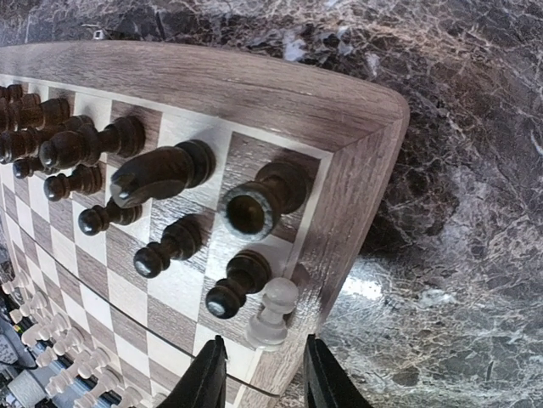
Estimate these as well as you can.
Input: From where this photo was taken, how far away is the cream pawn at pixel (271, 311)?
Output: 3.8in.
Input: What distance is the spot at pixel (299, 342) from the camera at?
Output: 4.3in.
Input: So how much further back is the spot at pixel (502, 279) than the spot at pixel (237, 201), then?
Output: 1.1in.
